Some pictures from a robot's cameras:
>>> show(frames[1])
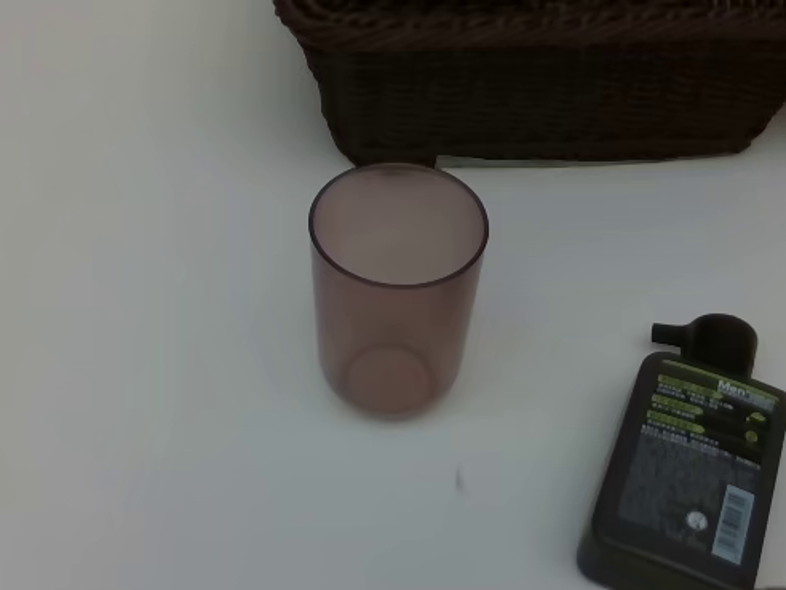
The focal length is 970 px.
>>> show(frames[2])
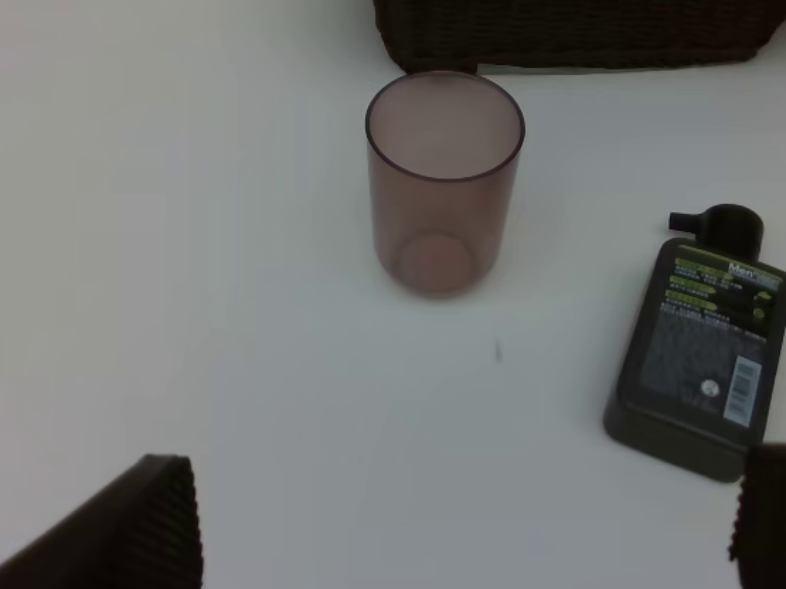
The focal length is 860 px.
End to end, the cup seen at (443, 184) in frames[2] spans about 0.108 meters.
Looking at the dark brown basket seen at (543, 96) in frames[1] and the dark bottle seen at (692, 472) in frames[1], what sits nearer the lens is the dark bottle.
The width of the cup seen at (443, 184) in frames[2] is 0.066 meters.
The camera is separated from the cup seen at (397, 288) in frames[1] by 0.353 meters.
